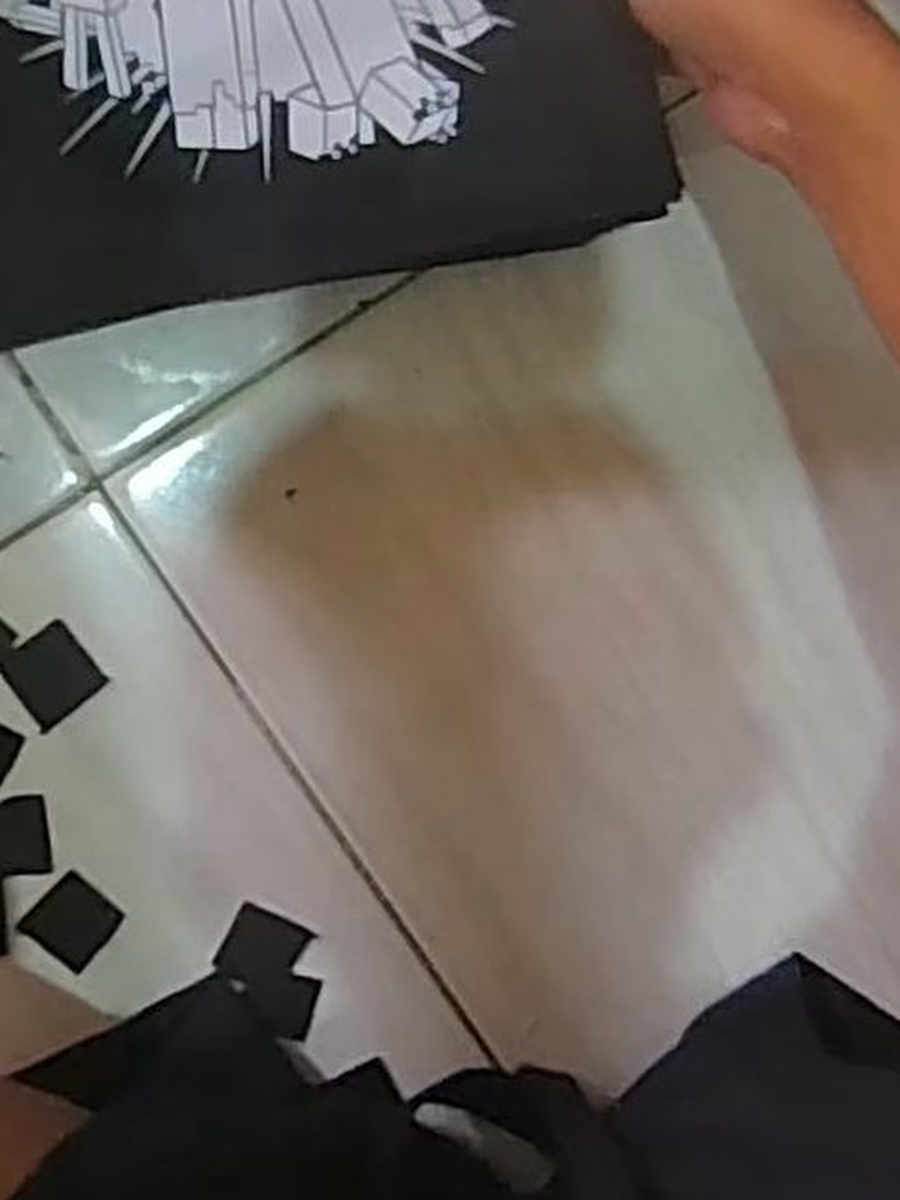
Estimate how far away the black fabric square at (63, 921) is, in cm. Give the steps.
Endpoints: (99, 890), (44, 952)
Physical size ~ 3.3 cm
Size in pixels = sqrt((99 - 44)**2 + (952 - 890)**2) = 83 px
Focal length ~ 1240 px
Depth = focal length * physical size / size in pixels = 1240 * 3.3 / 83 = 49.3 cm
